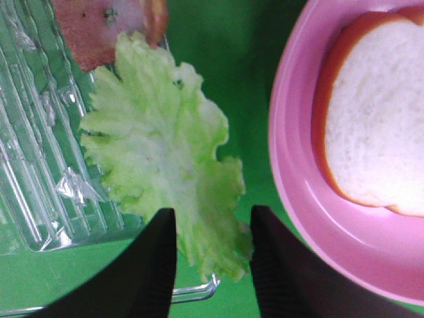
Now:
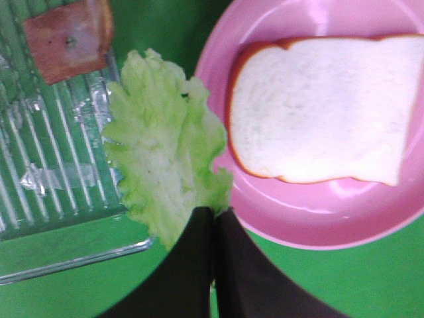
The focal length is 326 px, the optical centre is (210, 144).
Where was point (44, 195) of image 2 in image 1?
[83, 205]
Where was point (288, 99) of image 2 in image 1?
[419, 98]
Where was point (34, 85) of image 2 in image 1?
[68, 72]
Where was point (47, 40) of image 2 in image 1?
[80, 12]
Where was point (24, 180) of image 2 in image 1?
[60, 187]
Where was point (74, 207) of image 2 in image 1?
[118, 220]
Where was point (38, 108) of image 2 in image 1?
[73, 101]
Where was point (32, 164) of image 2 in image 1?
[69, 168]
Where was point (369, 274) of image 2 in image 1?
out of view
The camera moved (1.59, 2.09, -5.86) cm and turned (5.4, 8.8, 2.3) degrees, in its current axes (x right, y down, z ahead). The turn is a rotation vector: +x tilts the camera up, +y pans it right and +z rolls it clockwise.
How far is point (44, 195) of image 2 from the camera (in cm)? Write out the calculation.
Match in image 1: (83, 205)
Lens distortion: small
Corrected for the turn = (83, 205) rotated by (-5.4, -8.8, -2.3) degrees = (21, 250)
Shift in y = 250 - 195 = 55 px
Pixels from centre = 250 - 144 = 106 px
Depth = (focal length × move down - pixels from centre × move ahead) / shift = (326 × 2.09 - 106 × (-5.86)) / 55 = (681.34 - (-621.16)) / 55 = 1302.5 / 55 = 23.7 cm
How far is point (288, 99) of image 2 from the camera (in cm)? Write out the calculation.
Match in image 1: (419, 98)
Lens distortion: small
Corrected for the turn = (419, 98) rotated by (-5.4, -8.8, -2.3) degrees = (351, 125)
Shift in x = 351 - 288 = 63 px
Pixels from centre = 351 - 210 = 141 px
Depth = (focal length × move right - pixels from centre × move ahead) / shift = (326 × 1.59 - 141 × (-5.86)) / 63 = (518.34 - (-826.26)) / 63 = 1344.6 / 63 = 21.3 cm
